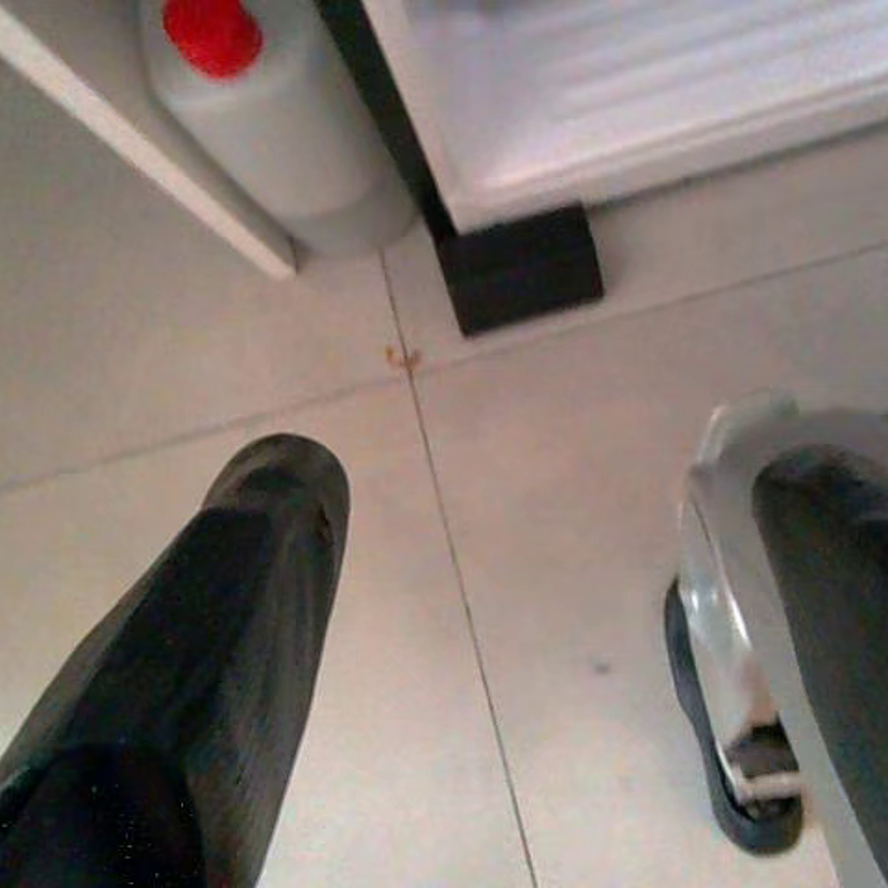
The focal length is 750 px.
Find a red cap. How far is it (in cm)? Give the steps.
Pixel: (213, 32)
Edges: (171, 39), (261, 39)
Size in the image = 261 - 171 = 90 px
True size ≈ 4.1 cm
Depth = focal length × true size / size in the image = 750 × 4.1 / 90 = 34.2 cm
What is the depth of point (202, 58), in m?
0.355
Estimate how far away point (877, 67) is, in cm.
47.0
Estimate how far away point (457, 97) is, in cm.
48.6
